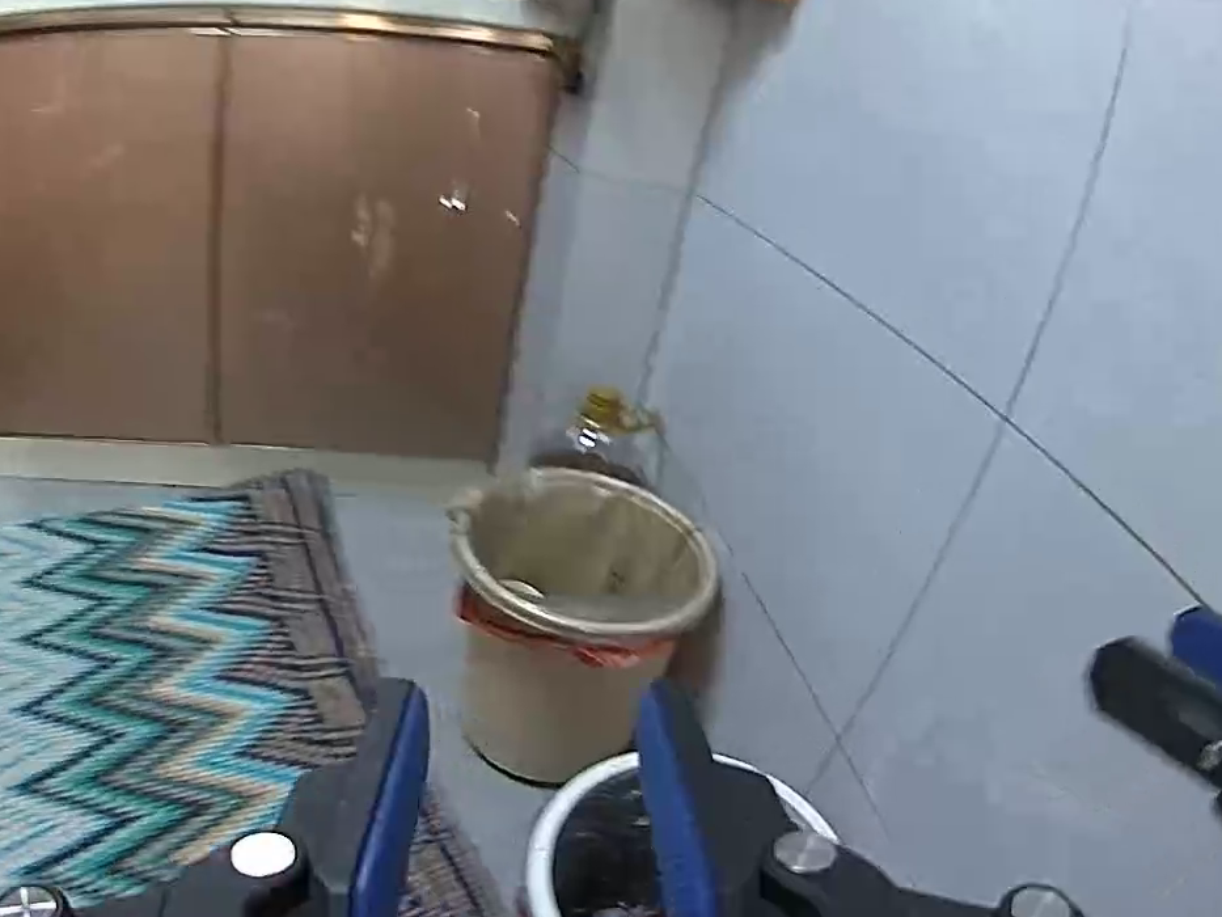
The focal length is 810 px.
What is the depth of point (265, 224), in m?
1.016
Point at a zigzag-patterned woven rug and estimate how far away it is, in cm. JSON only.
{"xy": [119, 687], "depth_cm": 32.1}
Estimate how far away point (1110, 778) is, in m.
0.334
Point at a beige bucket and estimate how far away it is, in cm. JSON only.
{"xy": [570, 651], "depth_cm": 70.8}
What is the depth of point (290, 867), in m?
0.074
